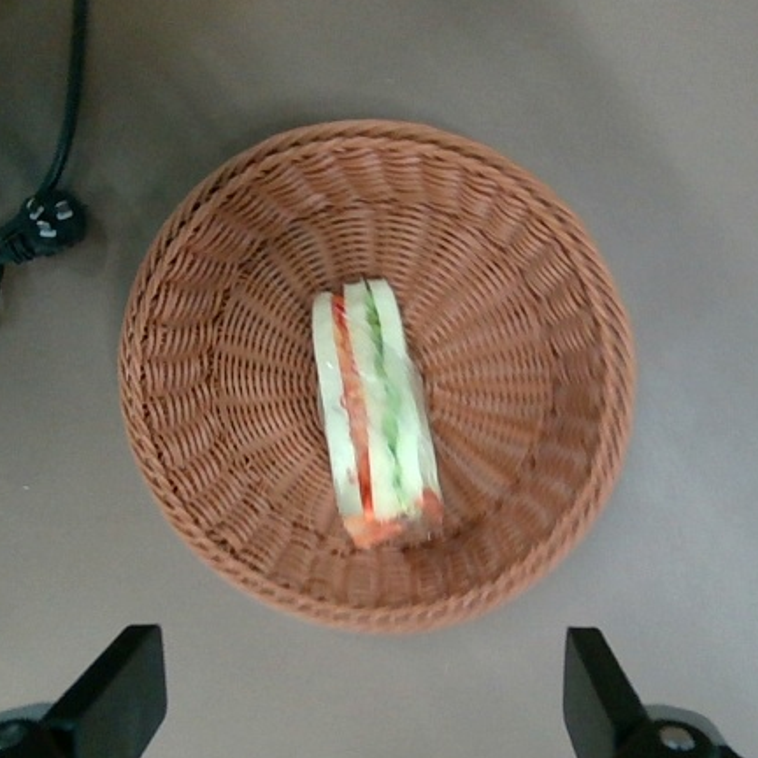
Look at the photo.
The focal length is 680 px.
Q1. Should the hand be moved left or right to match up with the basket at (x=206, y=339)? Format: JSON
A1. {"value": "left"}

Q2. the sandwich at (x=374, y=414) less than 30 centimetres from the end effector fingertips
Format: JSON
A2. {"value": true}

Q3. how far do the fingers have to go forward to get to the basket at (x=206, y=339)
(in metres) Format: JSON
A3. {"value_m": 0.276}

